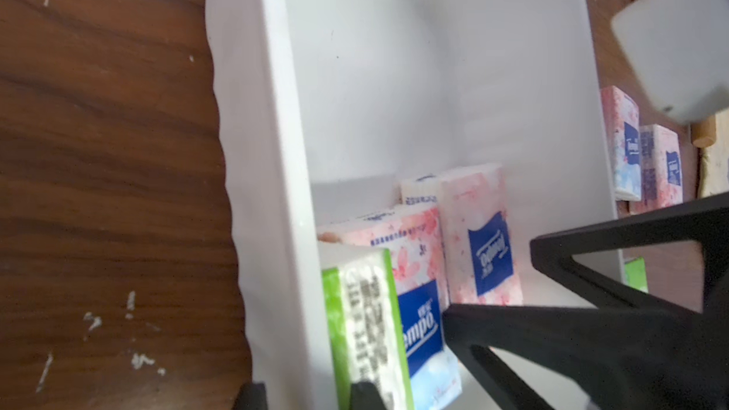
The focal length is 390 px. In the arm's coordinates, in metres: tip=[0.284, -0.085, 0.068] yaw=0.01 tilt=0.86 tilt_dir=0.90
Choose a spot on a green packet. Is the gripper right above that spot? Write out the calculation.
Green packet: pixel (363, 332)
Spot straight below the gripper: (318, 387)
Offset right in the image ~ 0.012 m
Offset up in the image ~ 0.011 m
Image right, in the arm's axes = (cos(yaw), sin(yaw)) = (cos(0.01), sin(0.01)) = (1.000, 0.010)
Image up, in the arm's axes = (-sin(yaw), cos(yaw)) = (-0.010, 1.000)
Move = offset right * image right + offset up * image up = 0.012 * (1.000, 0.010) + 0.011 * (-0.010, 1.000) = (0.012, 0.011) m
Goal = tip + move = (0.284, -0.085) + (0.012, 0.011) = (0.296, -0.074) m
Distance to move = sqrt(0.012**2 + 0.011**2) = 0.016 m
Lined up (within 0.02 m)? 0.016 < 0.02, so yes
